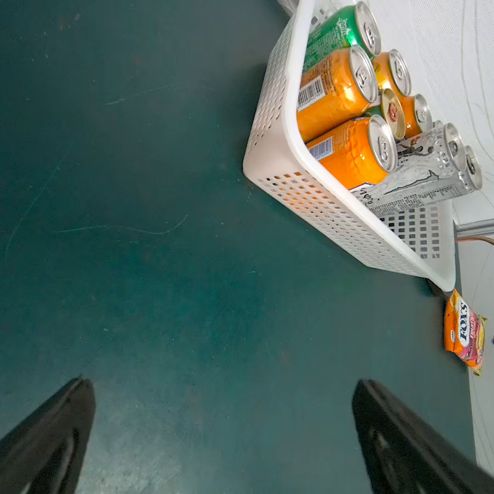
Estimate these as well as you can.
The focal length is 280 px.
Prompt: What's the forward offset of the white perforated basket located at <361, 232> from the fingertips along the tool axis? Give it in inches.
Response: 8.8

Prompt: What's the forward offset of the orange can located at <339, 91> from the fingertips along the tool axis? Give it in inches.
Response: 9.0

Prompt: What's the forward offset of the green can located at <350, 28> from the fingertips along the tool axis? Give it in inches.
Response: 10.9

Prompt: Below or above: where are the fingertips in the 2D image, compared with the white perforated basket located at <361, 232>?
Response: Below

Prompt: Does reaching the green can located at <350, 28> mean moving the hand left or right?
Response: right

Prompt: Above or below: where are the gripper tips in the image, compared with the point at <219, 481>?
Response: Above

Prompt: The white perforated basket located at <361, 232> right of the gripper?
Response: Yes

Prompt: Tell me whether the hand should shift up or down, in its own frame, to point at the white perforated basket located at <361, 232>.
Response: down

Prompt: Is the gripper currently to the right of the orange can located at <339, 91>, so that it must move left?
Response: No

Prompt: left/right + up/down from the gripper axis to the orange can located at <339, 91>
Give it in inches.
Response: right 4.3 and up 3.4

